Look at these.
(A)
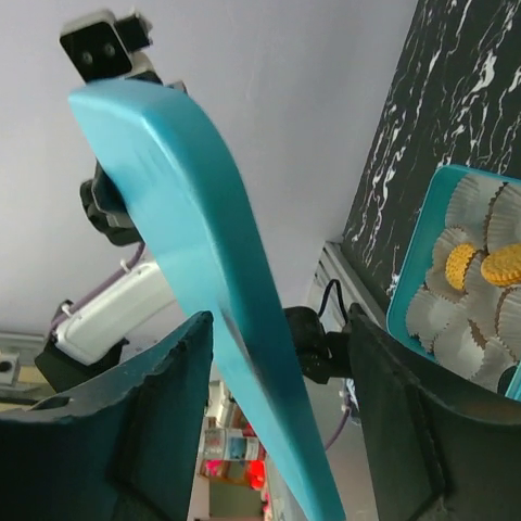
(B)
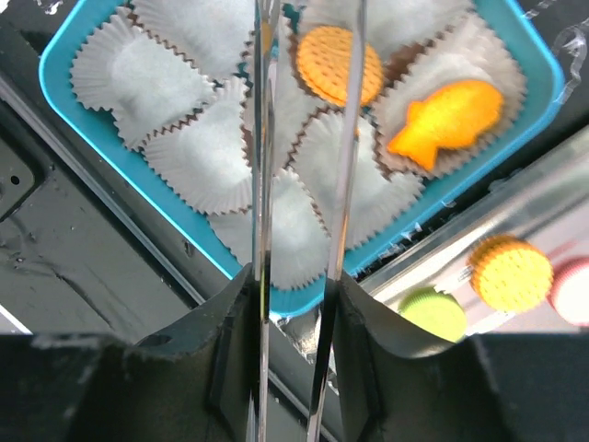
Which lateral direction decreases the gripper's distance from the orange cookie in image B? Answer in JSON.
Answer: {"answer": "right"}
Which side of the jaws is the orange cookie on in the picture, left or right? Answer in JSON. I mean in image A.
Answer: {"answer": "right"}
